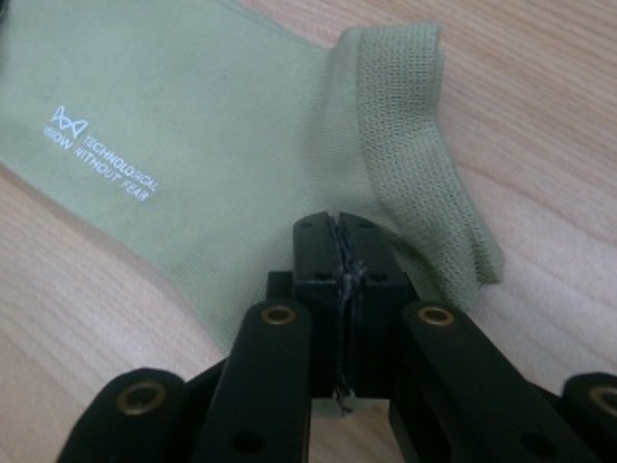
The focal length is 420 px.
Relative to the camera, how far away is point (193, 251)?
0.118m

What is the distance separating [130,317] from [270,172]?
2.23 inches

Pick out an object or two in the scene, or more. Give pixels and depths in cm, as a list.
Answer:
- sock [201,116]: 12.6 cm

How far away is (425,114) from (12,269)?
0.126 m

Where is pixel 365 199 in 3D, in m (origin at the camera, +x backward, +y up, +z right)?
(-0.097, 0.007, 0.013)

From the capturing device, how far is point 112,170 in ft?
0.399

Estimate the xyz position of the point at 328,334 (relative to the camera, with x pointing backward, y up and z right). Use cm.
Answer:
(-7.8, -1.9, 0.4)

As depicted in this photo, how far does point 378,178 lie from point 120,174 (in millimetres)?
76

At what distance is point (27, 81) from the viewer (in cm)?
12.9

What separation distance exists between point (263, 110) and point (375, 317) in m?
0.076

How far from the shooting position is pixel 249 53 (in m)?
0.130

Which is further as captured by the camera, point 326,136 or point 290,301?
point 326,136

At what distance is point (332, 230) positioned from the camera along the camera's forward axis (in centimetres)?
9.4

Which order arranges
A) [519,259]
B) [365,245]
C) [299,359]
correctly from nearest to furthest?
[299,359], [365,245], [519,259]

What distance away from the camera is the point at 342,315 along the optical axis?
8.0 cm

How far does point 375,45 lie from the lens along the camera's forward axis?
11.1 centimetres

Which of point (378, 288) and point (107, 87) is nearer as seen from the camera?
point (378, 288)

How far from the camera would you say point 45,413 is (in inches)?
4.36
